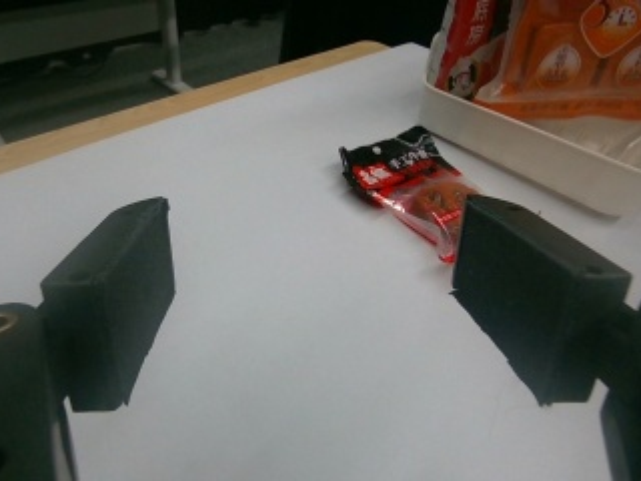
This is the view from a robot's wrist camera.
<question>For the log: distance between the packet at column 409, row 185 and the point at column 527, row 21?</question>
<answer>About 6.7 inches</answer>
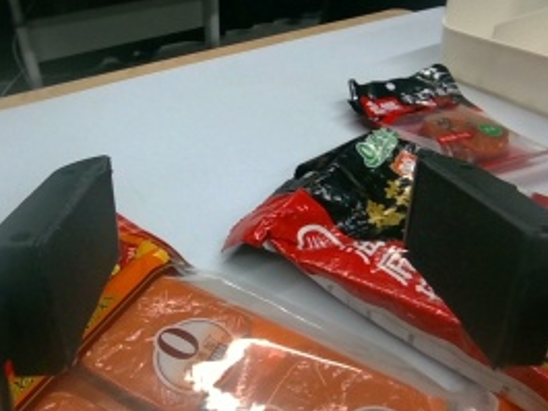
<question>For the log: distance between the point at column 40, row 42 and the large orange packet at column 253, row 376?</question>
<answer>About 68.4 inches</answer>
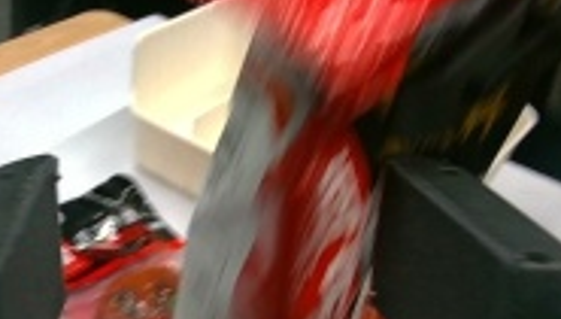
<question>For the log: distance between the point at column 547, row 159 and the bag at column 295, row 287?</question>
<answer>About 20.3 inches</answer>
